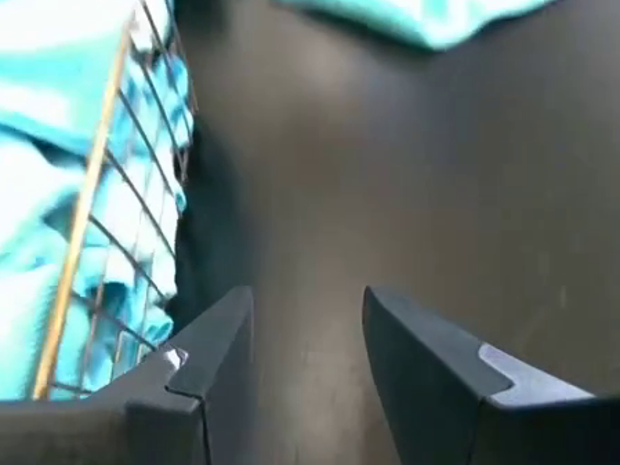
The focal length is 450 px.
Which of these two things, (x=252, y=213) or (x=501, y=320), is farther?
(x=252, y=213)

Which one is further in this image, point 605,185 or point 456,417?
point 605,185

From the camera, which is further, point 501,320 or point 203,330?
point 501,320

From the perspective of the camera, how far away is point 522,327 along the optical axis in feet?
0.72

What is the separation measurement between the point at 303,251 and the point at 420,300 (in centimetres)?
7.1

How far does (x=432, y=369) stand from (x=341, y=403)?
0.524 ft

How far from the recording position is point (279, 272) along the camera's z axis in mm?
259

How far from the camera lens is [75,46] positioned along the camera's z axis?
0.18 metres

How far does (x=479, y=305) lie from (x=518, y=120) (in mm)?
119

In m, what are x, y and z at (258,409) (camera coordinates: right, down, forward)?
(-0.026, 0.090, 0.227)

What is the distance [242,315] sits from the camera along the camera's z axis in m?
0.09

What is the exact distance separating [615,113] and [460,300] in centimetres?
14.3

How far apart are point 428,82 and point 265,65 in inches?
4.81

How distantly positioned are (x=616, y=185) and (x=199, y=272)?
9.18 inches

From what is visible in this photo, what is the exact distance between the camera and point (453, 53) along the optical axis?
12.14 inches

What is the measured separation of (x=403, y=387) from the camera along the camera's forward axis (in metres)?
0.09

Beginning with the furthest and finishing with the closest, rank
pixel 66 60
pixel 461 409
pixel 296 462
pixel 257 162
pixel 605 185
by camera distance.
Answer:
1. pixel 257 162
2. pixel 605 185
3. pixel 296 462
4. pixel 66 60
5. pixel 461 409

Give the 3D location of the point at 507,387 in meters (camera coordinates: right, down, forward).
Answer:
(0.027, 0.021, 0.063)

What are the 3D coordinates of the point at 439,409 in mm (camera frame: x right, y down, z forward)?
(20, 28, 72)

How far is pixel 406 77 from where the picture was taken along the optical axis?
307mm

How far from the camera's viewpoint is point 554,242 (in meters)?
0.23

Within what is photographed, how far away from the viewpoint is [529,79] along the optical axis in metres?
0.29

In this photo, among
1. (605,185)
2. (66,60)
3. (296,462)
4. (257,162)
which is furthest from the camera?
(257,162)
